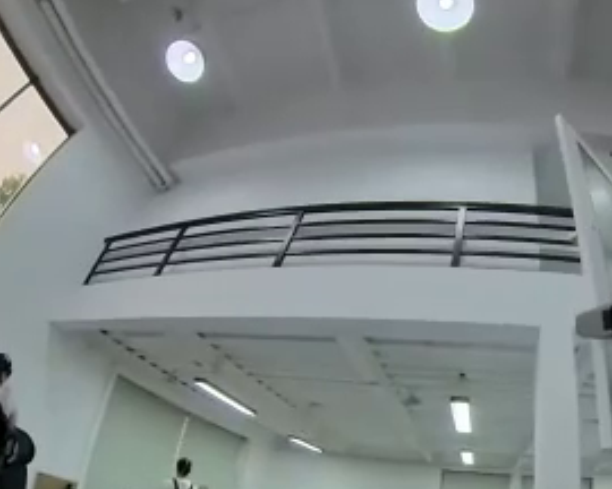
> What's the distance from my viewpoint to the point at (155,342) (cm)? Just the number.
441.5
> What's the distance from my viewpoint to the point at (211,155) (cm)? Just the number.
546.9
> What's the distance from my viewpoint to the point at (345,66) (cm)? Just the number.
460.4
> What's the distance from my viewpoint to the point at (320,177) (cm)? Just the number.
426.4
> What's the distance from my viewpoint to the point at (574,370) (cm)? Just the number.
145.8
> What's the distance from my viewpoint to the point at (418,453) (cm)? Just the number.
487.6
